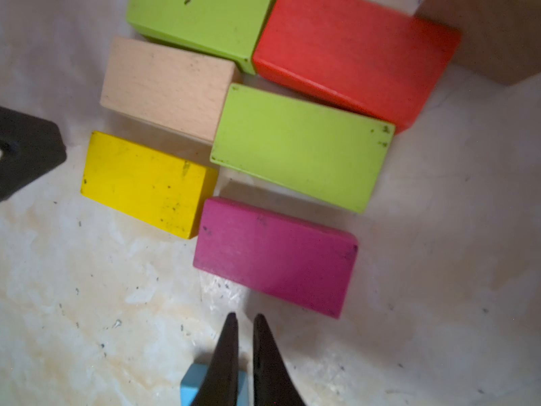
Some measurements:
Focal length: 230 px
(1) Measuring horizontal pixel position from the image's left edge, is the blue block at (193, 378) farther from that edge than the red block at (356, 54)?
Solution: No
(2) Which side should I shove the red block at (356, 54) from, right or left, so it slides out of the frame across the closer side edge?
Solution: Left
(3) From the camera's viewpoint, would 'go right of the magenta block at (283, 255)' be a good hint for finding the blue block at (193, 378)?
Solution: No
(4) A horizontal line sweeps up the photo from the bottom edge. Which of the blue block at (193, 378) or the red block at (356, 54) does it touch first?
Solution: The blue block
